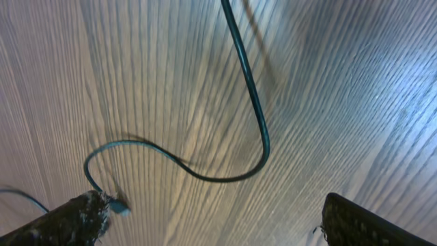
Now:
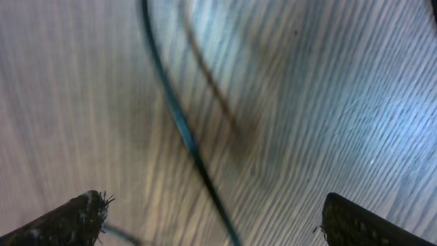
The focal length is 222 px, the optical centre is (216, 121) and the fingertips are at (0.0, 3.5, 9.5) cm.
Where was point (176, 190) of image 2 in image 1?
[214, 116]
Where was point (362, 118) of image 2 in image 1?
[373, 58]
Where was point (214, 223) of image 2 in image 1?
[242, 145]
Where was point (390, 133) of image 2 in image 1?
[395, 72]
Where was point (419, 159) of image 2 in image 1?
[417, 96]
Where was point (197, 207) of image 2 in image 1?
[230, 130]
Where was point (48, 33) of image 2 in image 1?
out of view
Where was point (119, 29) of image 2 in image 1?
out of view
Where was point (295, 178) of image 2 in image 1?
[312, 108]
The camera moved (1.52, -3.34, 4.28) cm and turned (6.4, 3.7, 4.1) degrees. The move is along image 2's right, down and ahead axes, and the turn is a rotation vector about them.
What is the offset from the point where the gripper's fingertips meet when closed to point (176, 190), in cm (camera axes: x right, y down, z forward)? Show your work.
In image 1: (214, 116)
Lens distortion: small
Without the rotation = (214, 116) rotated by (-6.4, -3.7, -4.1) degrees = (200, 142)
Disparity in y = 142 - 190 = -48 px
Pixels from centre = 142 - 121 = 21 px
Depth = (focal length * move down - pixels from centre * move ahead) / disparity = (222 * (-3.34) - 21 * 4.28) / (-48) = (-741.48 - 89.88) / (-48) = -831.36 / (-48) = 17.3 cm
Right of the camera = (x - centre x) * depth / focal length = (176 - 216) * 17.3 / 222 = -3.1 cm
Down from the camera = (y - centre y) * depth / focal length = (190 - 121) * 17.3 / 222 = 5.4 cm
Offset = (right, down, depth) - fingertips = (-3.1, 5.4, 17.3) - (0.0, 3.5, 9.5) = (-3.1, 1.9, 7.8) cm
Between the fingers? no
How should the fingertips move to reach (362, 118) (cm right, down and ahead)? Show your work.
In image 1: (373, 58)
Lens distortion: small
Without the rotation = (373, 58) rotated by (-6.4, -3.7, -4.1) degrees = (345, 76)
Disparity in y = 76 - 118 = -42 px
Pixels from centre = 76 - 121 = -45 px
Depth = (focal length * move down - pixels from centre * move ahead) / disparity = (222 * (-3.34) - (-45) * 4.28) / (-42) = (-741.48 - (-192.6)) / (-42) = -548.88 / (-42) = 13.1 cm
Right of the camera = (x - centre x) * depth / focal length = (362 - 216) * 13.1 / 222 = 8.6 cm
Down from the camera = (y - centre y) * depth / focal length = (118 - 121) * 13.1 / 222 = -0.2 cm
Offset = (right, down, depth) - fingertips = (8.6, -0.2, 13.1) - (0.0, 3.5, 9.5) = (8.6, -3.7, 3.6) cm
Between the fingers? no
